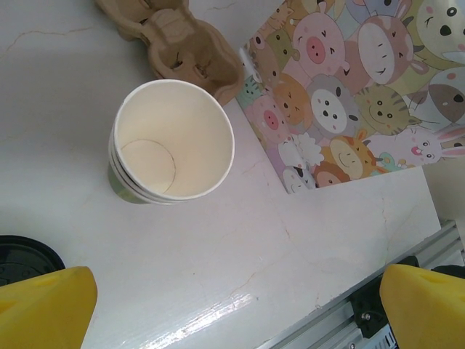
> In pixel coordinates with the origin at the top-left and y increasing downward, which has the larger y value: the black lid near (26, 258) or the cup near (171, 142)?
The black lid
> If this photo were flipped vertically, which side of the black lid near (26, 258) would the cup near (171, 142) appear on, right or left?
Right
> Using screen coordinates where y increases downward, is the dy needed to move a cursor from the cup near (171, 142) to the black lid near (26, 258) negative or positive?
Positive
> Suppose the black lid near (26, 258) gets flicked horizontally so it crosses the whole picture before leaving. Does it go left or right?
Right
